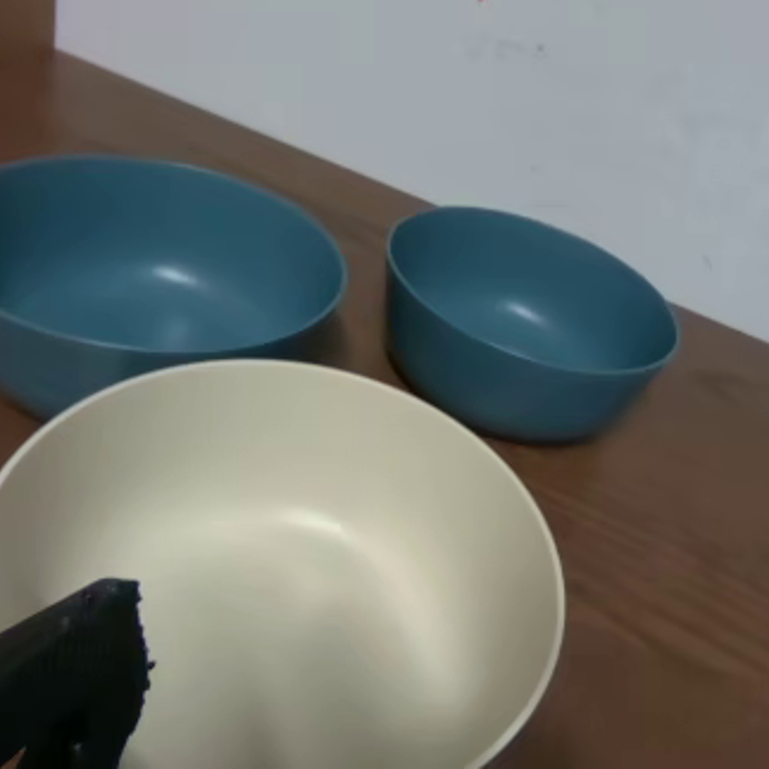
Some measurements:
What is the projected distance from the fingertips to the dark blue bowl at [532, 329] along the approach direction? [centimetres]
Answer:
37.5 cm
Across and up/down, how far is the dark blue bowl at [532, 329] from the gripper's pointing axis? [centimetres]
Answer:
right by 2.1 cm, down by 13.7 cm
